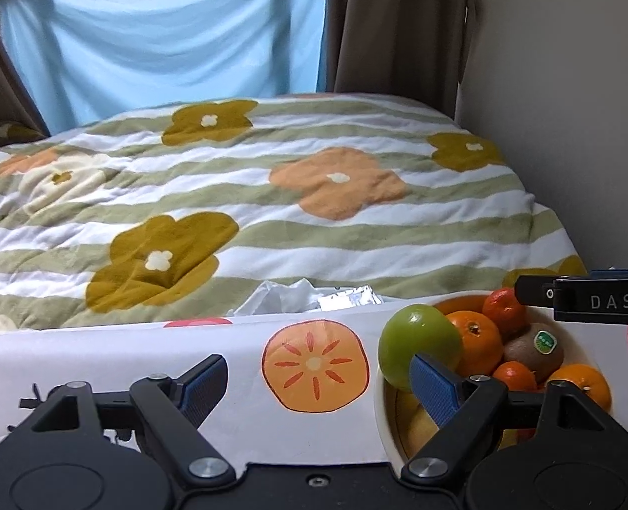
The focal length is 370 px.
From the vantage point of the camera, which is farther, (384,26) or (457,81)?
(457,81)

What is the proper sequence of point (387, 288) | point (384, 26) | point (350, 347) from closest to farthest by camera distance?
1. point (350, 347)
2. point (387, 288)
3. point (384, 26)

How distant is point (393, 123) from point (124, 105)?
41.33 inches

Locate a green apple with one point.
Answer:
(418, 347)

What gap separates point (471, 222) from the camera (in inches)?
27.85

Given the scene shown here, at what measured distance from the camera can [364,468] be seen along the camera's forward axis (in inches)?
2.40

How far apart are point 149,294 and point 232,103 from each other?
72.9 cm

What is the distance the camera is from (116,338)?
0.948ft

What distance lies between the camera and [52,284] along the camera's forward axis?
0.58 metres

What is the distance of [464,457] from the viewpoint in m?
0.06

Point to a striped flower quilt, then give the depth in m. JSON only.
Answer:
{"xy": [274, 209], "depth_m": 0.715}

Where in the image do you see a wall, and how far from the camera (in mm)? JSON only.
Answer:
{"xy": [599, 105], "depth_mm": 664}

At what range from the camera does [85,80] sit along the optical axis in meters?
1.16

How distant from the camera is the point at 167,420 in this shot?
0.08 meters

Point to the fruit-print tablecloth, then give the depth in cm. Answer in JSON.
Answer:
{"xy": [245, 409], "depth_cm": 25.0}

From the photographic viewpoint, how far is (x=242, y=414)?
247 mm

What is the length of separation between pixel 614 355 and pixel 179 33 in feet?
5.01

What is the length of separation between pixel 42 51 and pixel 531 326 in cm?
171.0

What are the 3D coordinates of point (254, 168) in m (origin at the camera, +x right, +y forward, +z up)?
(-0.135, 0.826, 0.196)

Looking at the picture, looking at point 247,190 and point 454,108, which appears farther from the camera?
point 454,108

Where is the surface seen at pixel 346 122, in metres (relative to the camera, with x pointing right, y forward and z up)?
(0.091, 1.003, 0.376)
